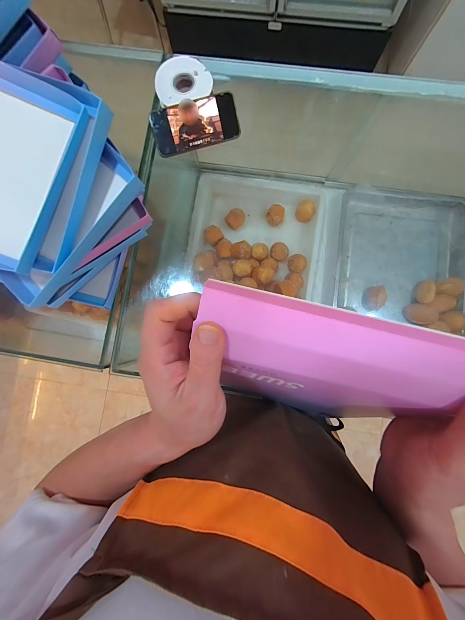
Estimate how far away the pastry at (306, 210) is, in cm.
78.2
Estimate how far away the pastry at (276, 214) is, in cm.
78.6
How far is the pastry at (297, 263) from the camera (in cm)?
77.5
